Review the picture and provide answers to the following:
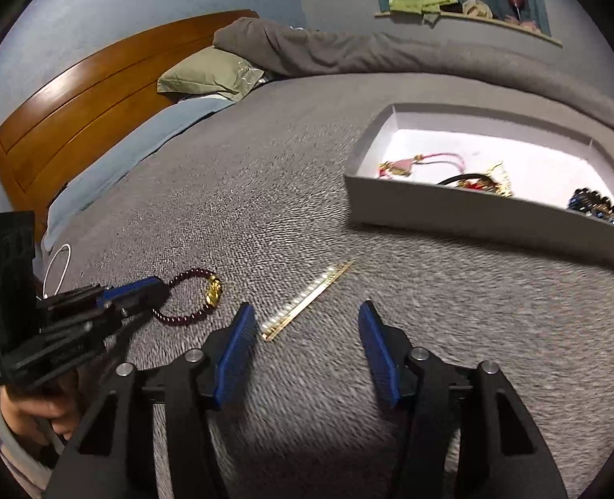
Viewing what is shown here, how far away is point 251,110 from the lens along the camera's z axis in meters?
0.535

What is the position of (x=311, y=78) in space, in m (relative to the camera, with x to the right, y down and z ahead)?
(0.018, -0.589, 0.697)

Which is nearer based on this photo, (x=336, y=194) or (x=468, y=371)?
(x=468, y=371)

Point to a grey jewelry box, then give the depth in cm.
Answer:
(467,214), 11.4 cm

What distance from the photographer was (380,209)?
144mm

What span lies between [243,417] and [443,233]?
149mm

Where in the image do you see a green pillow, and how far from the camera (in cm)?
(210,76), 73.4 cm

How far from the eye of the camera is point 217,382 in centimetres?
6.4

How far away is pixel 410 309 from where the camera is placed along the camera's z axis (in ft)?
0.367

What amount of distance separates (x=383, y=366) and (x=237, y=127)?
497 millimetres

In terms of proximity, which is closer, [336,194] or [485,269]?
[485,269]

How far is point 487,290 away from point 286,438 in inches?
4.76

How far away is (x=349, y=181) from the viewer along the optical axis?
0.141 meters

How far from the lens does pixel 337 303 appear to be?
12.7 cm

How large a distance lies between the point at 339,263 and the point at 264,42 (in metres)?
1.019

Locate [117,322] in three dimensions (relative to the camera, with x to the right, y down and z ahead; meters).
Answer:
(-0.126, 0.048, 0.121)

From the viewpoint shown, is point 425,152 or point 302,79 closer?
point 425,152

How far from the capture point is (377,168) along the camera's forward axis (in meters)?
0.194

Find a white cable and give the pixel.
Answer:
(68, 248)

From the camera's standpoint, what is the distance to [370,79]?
0.525m
